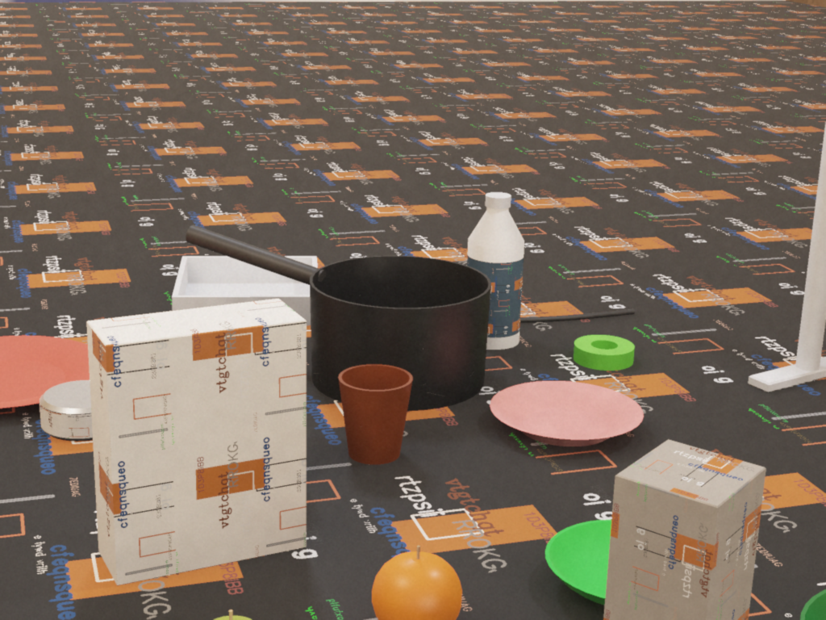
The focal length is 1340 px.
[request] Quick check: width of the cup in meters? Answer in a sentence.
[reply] I'd estimate 0.06 m.
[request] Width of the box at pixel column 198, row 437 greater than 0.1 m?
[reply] yes
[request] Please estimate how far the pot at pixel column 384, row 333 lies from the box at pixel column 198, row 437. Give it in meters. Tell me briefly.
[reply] ~0.37 m
